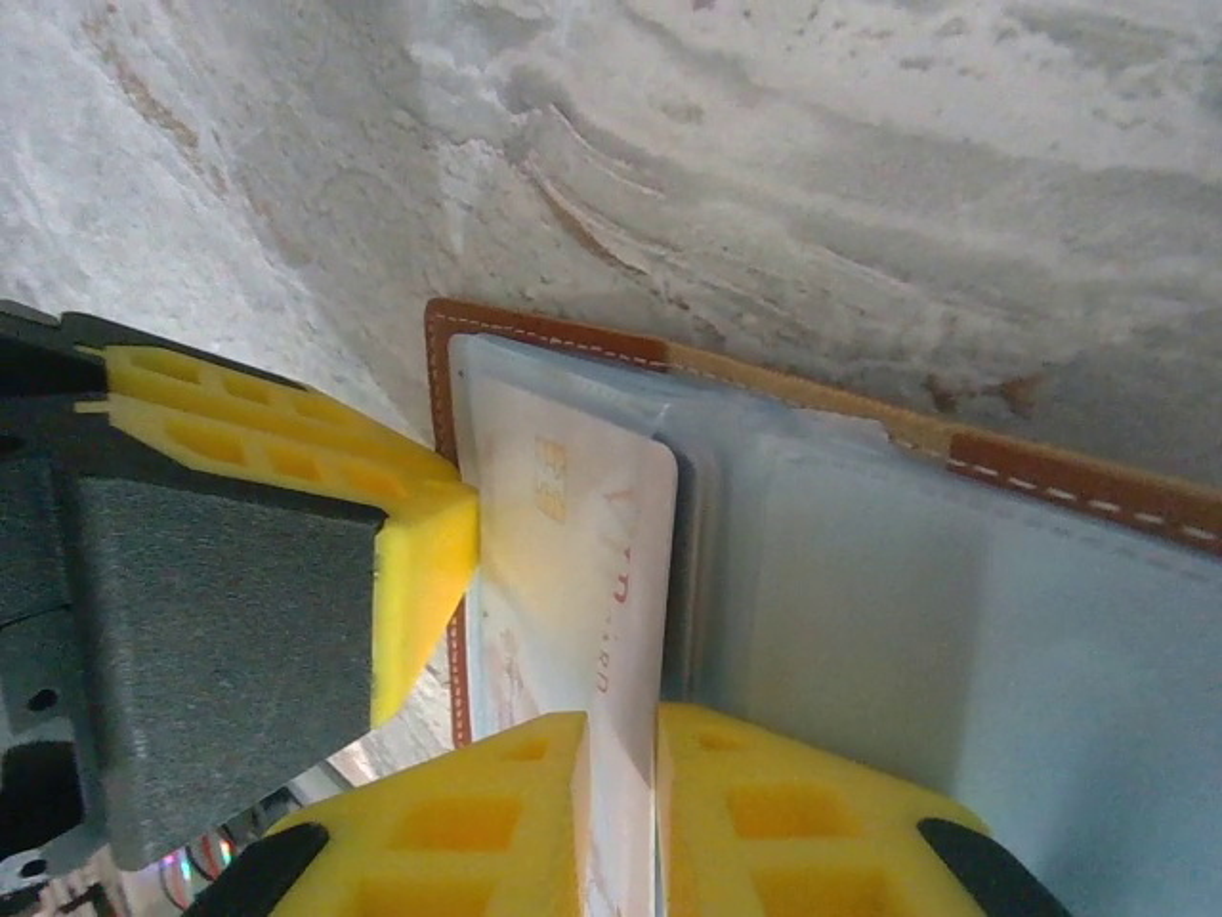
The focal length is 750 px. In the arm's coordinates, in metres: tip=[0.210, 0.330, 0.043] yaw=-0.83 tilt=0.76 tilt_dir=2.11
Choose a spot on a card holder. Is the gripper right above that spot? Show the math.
Card holder: pixel (1070, 478)
Where the gripper would land: (689, 692)
Gap right in the image ≈ 0.039 m
Gap up in the image ≈ 0.036 m
Image right, in the arm's axes = (cos(yaw), sin(yaw)) = (cos(-0.83), sin(-0.83)) = (0.675, -0.738)
Image up, in the arm's axes = (-sin(yaw), cos(yaw)) = (0.738, 0.675)
Move = gap right * image right + gap up * image up = 0.039 * (0.675, -0.738) + 0.036 * (0.738, 0.675) = (0.053, -0.004) m
Goal = tip + move = (0.210, 0.330) + (0.053, -0.004) = (0.263, 0.326) m
Distance to move = sqrt(0.053^2 + (-0.004)^2) = 0.053 m
Lined up (within 0.02 m)? 0.053 >= 0.02, so no
